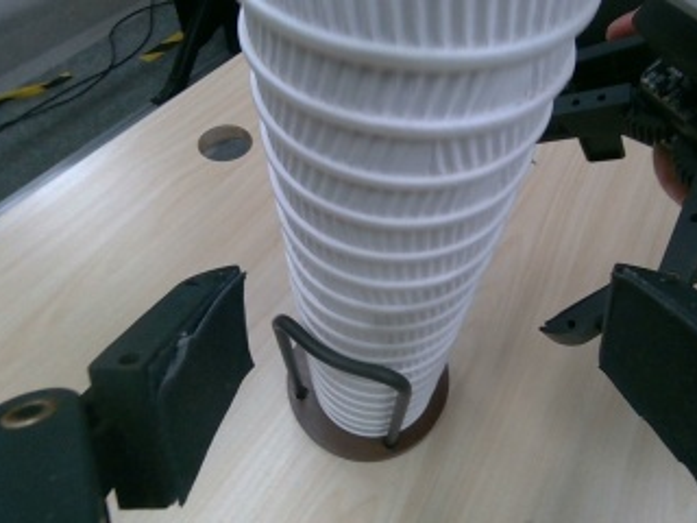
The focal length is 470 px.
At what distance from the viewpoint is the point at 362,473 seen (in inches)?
11.45

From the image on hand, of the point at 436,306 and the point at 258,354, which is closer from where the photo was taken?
the point at 436,306

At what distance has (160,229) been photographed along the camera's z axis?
15.50 inches

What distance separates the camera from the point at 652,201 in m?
0.425

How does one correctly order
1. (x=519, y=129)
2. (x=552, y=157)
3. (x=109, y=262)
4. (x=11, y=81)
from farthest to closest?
(x=11, y=81)
(x=552, y=157)
(x=109, y=262)
(x=519, y=129)

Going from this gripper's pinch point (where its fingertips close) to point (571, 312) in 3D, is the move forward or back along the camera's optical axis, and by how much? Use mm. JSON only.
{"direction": "forward", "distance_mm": 57}

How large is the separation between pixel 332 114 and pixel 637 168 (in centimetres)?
45.4

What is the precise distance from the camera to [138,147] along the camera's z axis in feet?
1.463

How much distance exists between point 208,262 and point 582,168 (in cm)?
35.7

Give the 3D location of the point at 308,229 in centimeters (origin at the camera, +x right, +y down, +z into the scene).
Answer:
(-1.2, -1.0, 14.5)

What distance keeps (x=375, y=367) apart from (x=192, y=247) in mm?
237

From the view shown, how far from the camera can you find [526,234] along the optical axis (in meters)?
0.400

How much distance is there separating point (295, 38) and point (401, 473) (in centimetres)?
26.7

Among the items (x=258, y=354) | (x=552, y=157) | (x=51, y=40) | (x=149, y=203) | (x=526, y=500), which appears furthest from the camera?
(x=51, y=40)

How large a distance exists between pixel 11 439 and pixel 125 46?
190.0 cm

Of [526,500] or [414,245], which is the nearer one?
[414,245]

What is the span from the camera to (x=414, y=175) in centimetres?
11.3

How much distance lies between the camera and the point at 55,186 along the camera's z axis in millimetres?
417

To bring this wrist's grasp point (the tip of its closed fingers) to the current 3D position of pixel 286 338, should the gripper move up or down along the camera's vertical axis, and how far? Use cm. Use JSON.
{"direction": "down", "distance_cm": 3.1}

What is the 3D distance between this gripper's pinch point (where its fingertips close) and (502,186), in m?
0.038

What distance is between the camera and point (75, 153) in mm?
1334

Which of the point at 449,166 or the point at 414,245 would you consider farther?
the point at 414,245

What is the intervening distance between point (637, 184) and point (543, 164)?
9.2cm

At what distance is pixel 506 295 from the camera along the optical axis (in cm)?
36.5

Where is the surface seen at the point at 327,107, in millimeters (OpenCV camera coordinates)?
(-4, -34, 105)

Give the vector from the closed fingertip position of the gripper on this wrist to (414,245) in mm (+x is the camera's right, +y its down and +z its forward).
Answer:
(2, -12, 23)

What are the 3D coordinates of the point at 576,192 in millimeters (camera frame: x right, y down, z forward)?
(213, -64, 428)
